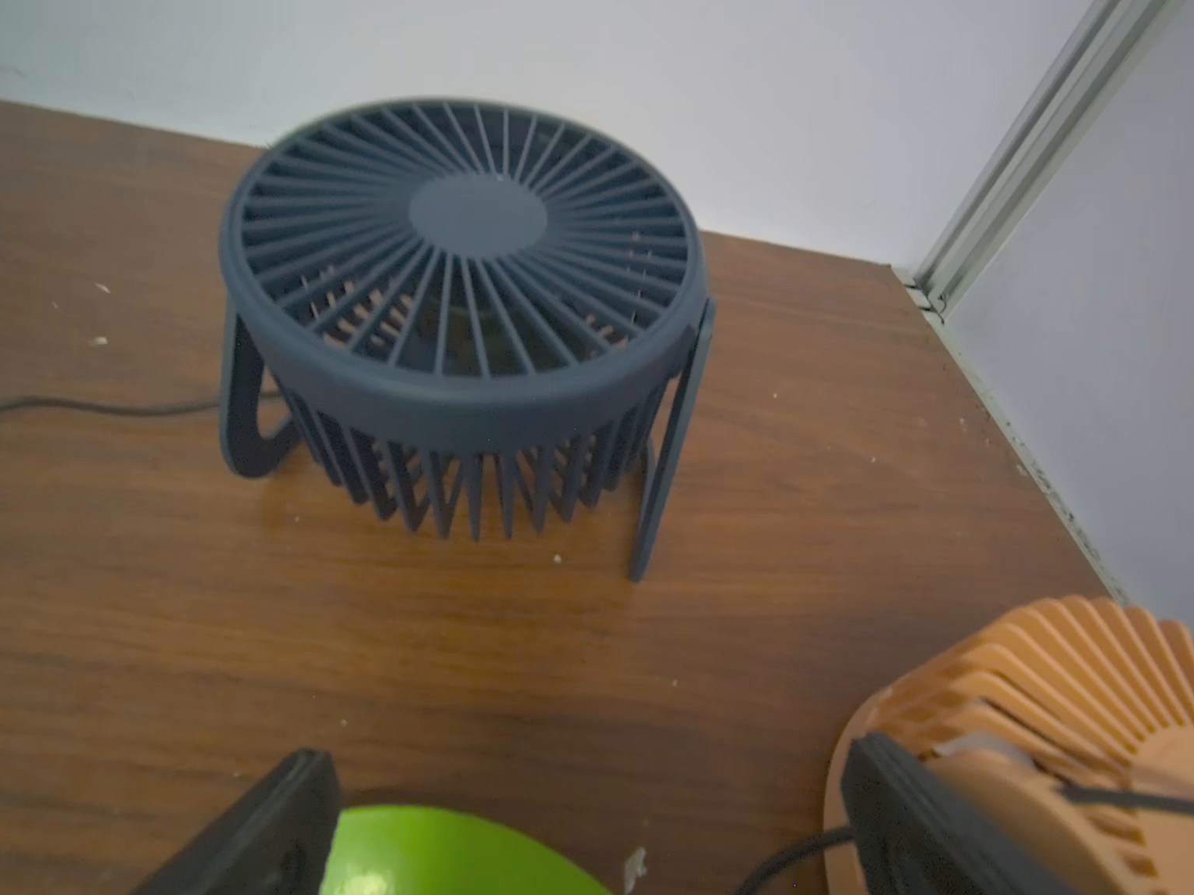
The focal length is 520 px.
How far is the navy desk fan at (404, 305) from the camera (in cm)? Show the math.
Real size ~ 13.5 cm
Opposite edges: (220, 264), (702, 372)
Apparent size = sqrt((702 - 220)**2 + (372 - 264)**2) = 494 px
Distance from the camera = focal length * real size / apparent size = 520 * 13.5 / 494 = 14.2 cm
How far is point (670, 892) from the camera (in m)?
0.145
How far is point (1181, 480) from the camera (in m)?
0.297
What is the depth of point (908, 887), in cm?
8.0
